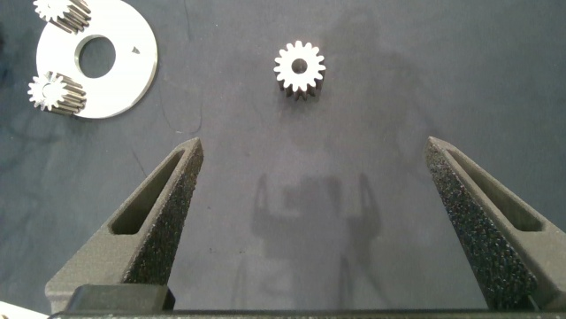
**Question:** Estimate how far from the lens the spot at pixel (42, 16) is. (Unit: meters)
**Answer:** 0.300 meters

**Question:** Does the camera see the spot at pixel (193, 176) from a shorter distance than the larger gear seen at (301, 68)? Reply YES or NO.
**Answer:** YES

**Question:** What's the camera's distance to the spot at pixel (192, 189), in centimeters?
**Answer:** 11.9 centimeters

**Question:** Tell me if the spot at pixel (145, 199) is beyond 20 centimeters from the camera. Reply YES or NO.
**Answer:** NO

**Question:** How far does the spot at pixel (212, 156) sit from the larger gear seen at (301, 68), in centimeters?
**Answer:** 13.2 centimeters

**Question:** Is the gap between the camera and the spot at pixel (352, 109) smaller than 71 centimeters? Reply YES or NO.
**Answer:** YES

